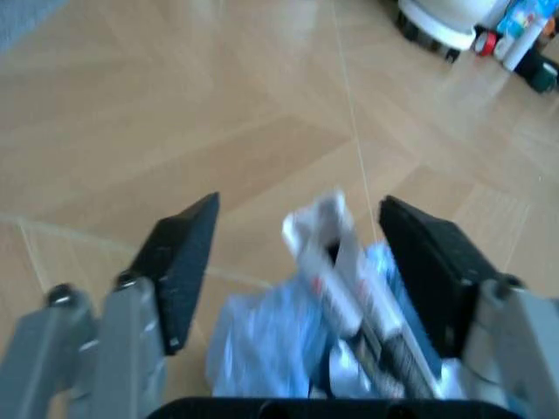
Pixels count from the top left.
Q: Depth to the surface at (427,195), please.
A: 741 mm
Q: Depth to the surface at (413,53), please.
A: 1286 mm
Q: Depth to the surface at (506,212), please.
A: 818 mm
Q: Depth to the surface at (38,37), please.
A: 609 mm
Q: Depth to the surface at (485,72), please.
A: 1467 mm
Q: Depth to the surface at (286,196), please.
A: 585 mm
